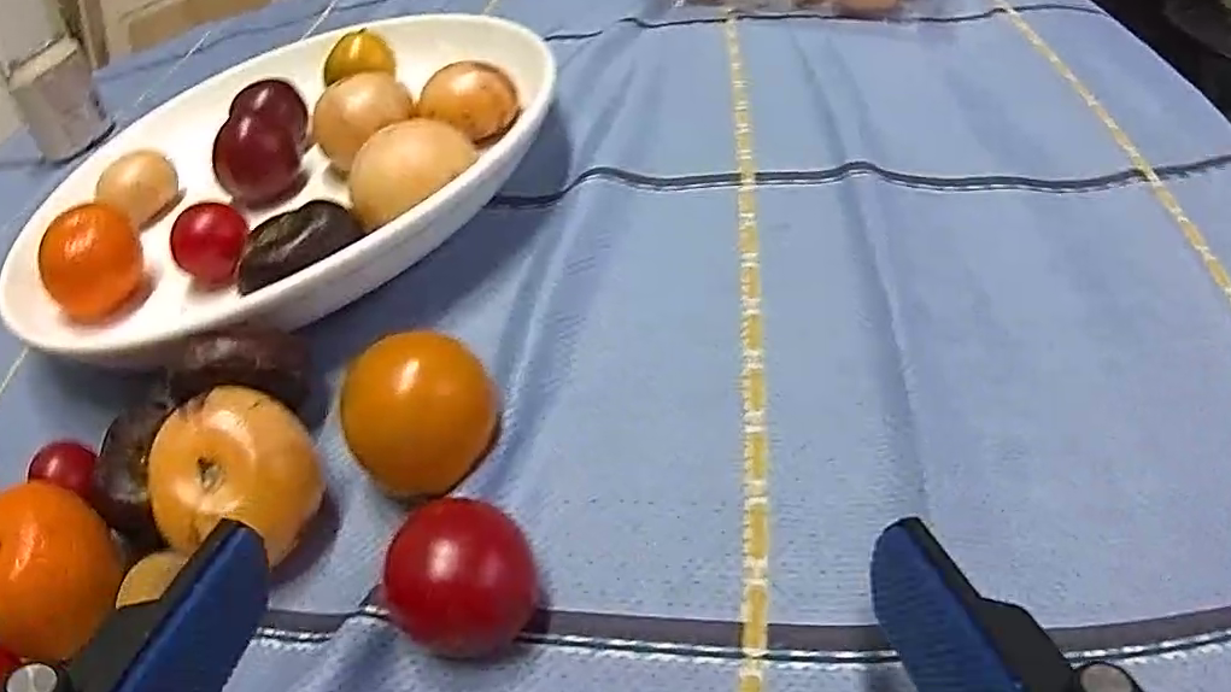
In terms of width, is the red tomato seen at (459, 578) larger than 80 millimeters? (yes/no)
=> No.
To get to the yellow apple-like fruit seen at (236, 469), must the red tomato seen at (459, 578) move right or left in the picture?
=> Left.
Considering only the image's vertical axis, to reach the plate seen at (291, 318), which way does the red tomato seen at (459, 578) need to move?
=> Up.
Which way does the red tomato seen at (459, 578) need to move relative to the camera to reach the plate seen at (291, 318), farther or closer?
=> Farther.
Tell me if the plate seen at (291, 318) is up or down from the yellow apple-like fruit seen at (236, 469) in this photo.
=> Up.
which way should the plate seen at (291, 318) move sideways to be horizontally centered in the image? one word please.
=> Right.
